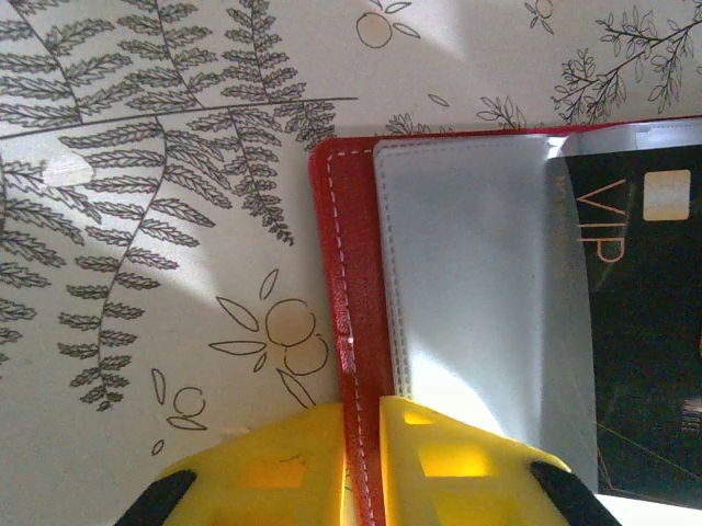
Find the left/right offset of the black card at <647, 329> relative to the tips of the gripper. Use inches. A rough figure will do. 3 right
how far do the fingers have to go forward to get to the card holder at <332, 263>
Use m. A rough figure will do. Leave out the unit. 0.01
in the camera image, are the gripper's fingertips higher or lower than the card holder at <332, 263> lower
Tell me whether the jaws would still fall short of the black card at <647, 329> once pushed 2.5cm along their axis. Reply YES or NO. NO
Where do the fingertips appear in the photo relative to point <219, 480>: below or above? above
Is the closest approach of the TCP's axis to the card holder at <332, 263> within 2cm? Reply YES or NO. NO
